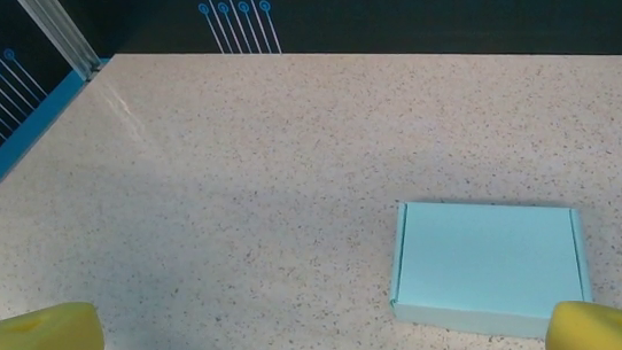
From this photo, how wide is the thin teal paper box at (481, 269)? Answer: Close to 6.0 inches.
